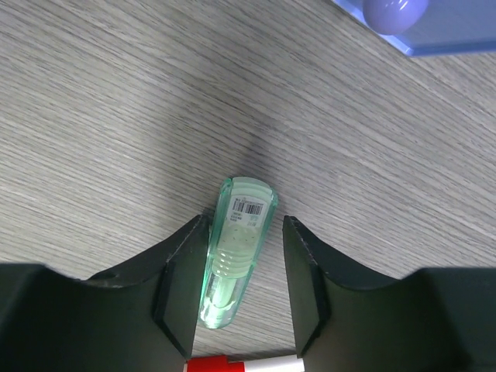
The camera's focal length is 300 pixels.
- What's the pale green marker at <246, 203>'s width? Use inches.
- It's about 0.9 inches across.
